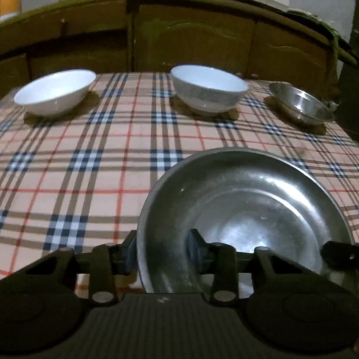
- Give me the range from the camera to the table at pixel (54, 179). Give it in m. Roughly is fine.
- 0.19 m
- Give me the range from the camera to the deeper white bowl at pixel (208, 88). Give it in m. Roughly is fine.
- 0.24 m
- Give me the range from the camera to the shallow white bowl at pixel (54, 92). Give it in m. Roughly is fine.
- 0.29 m
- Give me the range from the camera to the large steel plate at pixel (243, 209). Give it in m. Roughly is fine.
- 0.18 m
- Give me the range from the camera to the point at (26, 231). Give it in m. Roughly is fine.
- 0.14 m
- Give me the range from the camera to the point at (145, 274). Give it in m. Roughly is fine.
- 0.10 m
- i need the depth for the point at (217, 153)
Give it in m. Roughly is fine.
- 0.18 m
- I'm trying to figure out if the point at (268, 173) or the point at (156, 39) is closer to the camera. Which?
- the point at (268, 173)
